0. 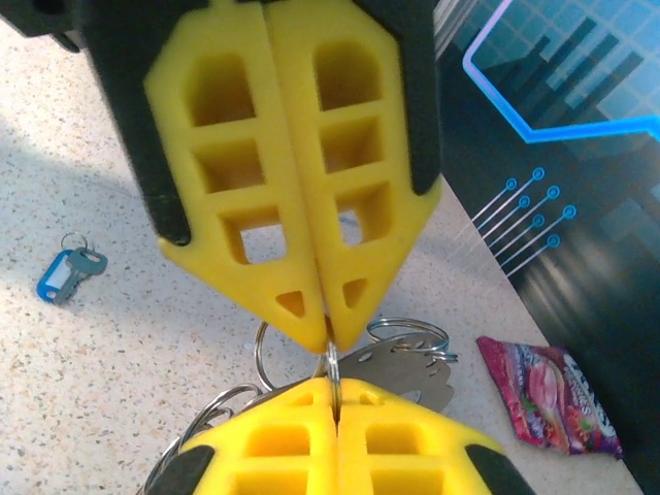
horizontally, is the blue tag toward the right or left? left
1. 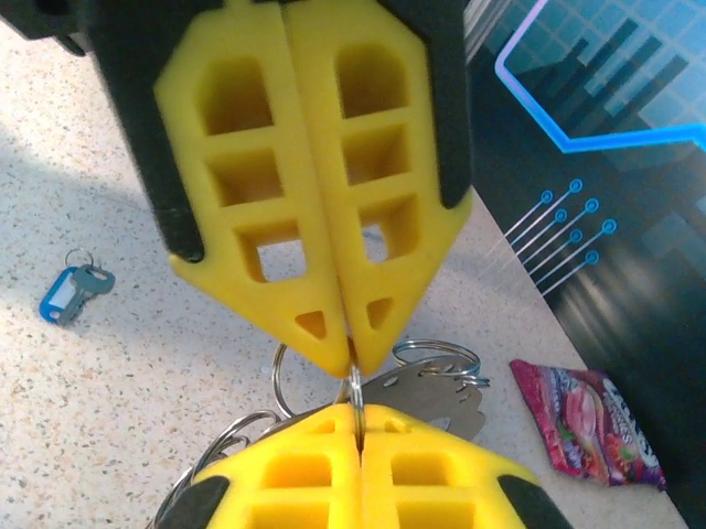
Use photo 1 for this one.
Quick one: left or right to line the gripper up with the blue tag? left
